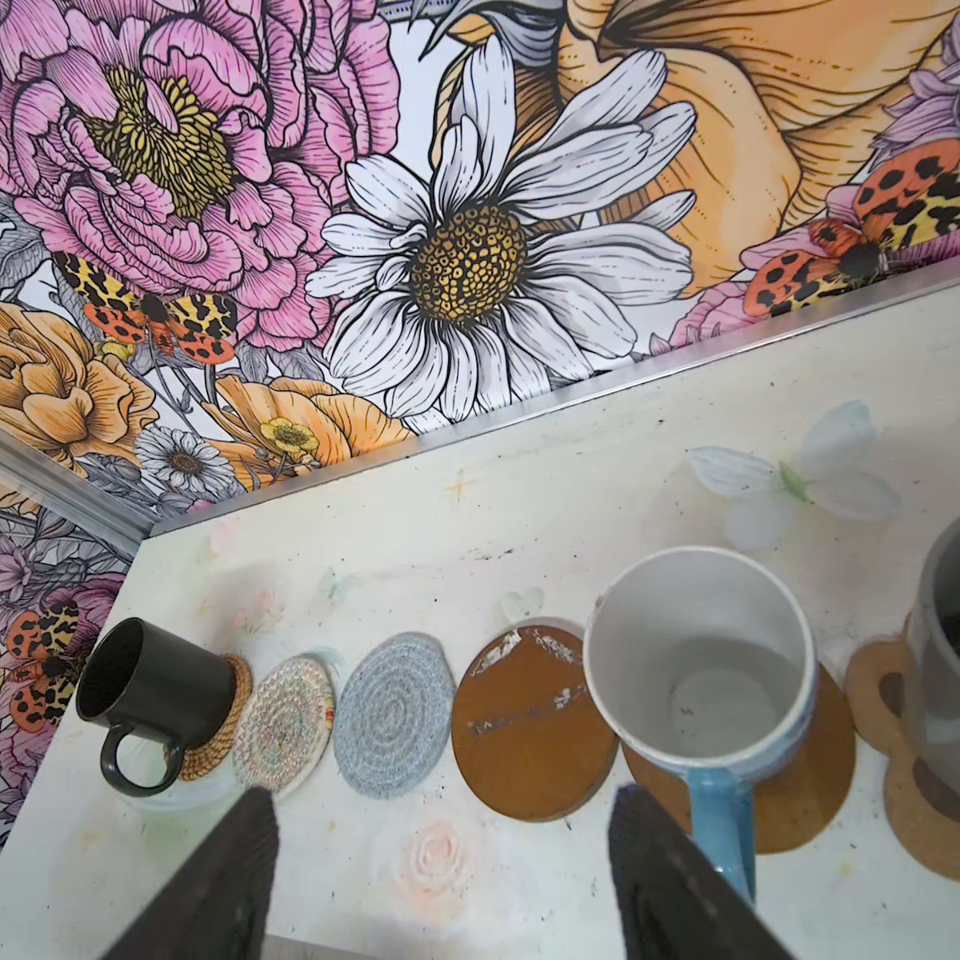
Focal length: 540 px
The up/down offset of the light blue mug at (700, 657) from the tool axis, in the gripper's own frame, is 10.4 centimeters down.
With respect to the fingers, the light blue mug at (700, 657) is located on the right.
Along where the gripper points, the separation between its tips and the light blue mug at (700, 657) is 15.5 centimeters.
